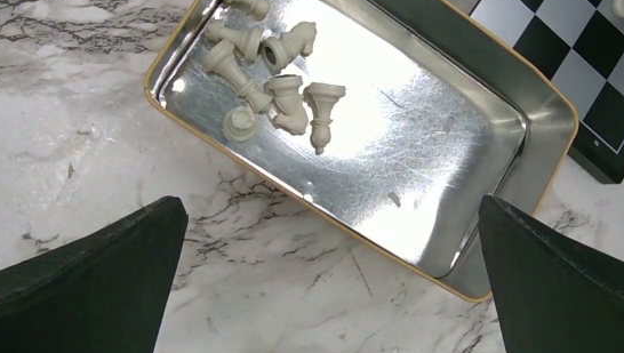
Looking through the camera, the rectangular metal tin seen at column 414, row 138 is about 278mm away.
The depth at the spot at pixel column 453, row 120 is 282mm.
The depth at the spot at pixel column 407, row 19 is 266mm.
Measured from the camera, the spot at pixel column 44, row 105 is 247mm away.
The estimated depth of the spot at pixel column 618, row 70 from the camera is 287mm.
By my estimate, the spot at pixel column 528, row 198 is 251mm from the camera.
The camera sees the spot at pixel column 31, row 53 at a depth of 245mm.
